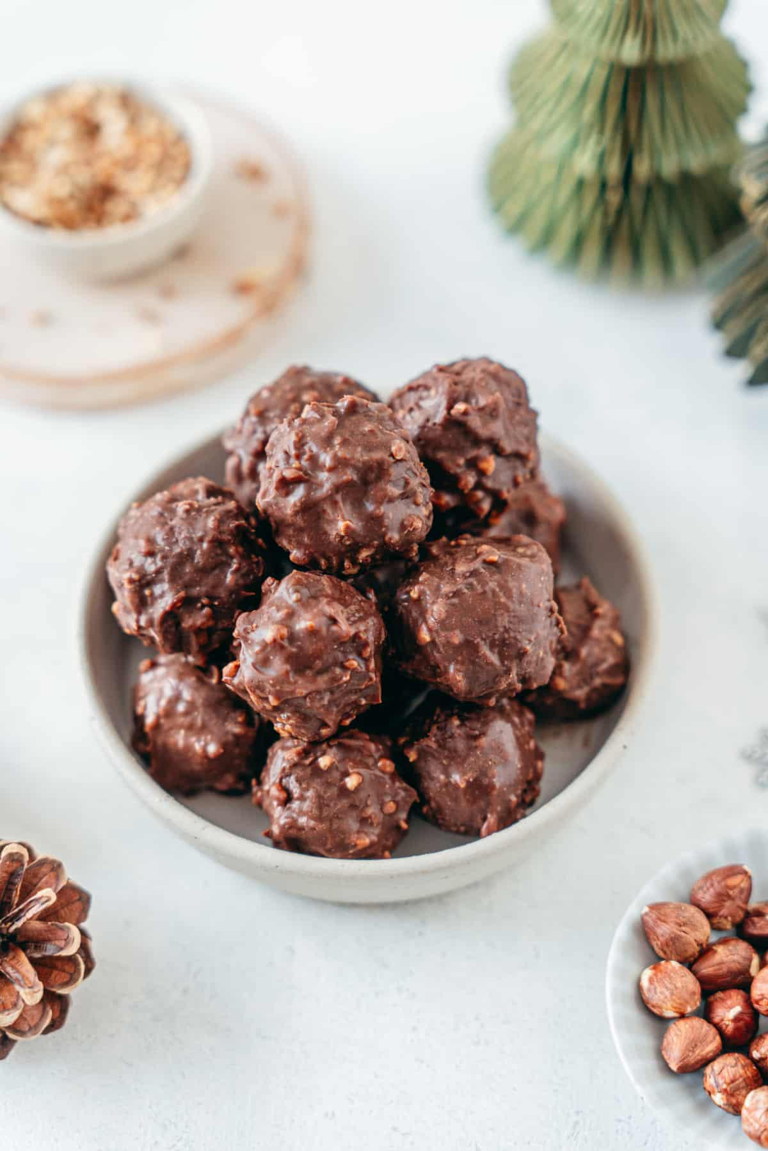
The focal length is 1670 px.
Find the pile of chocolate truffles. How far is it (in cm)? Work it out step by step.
Location: (365, 611)
Endpoints: (181, 791), (536, 414)
Size in the image = sqrt((536 - 181)**2 + (791 - 414)**2) = 518 px
True size ~ 12.3 cm
Depth = focal length * true size / size in the image = 1670 * 12.3 / 518 = 39.7 cm
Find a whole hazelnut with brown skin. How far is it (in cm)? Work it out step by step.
Location: (676, 930)
Endpoints: (642, 913), (706, 945)
Size in the image = sqrt((706 - 642)**2 + (945 - 913)**2) = 72 px
True size ~ 1.7 cm
Depth = focal length * true size / size in the image = 1670 * 1.7 / 72 = 39.4 cm
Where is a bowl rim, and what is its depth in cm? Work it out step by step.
Location: (389, 866)
Endpoints: (104, 746), (642, 690)
Size in the image = sqrt((642 - 104)**2 + (746 - 690)**2) = 541 px
True size ~ 13.0 cm
Depth = focal length * true size / size in the image = 1670 * 13.0 / 541 = 40.1 cm
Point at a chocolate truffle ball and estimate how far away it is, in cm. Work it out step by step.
Location: (185, 568)
Endpoints: (160, 650), (211, 483)
Size in the image = sqrt((211 - 160)**2 + (650 - 483)**2) = 175 px
True size ~ 4.2 cm
Depth = focal length * true size / size in the image = 1670 * 4.2 / 175 = 40.1 cm
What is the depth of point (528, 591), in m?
0.387
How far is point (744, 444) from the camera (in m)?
0.522
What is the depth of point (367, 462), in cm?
37.8
